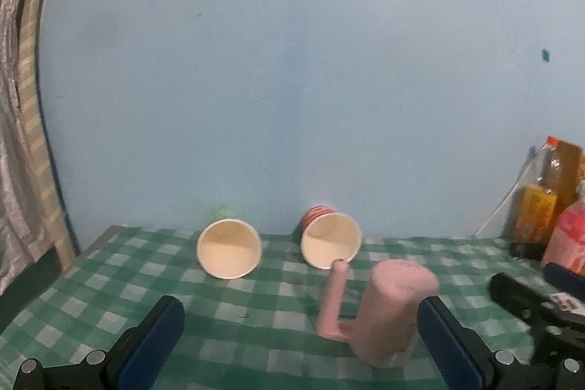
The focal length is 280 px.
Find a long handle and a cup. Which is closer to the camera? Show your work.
Long handle: pixel (330, 329), depth ≈ 28.2 cm
Cup: pixel (228, 246), depth ≈ 40.2 cm
Compare the depths: 28.2 < 40.2
Answer: long handle
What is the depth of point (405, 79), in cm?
41.3
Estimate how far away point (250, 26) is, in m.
0.368
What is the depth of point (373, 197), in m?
0.496
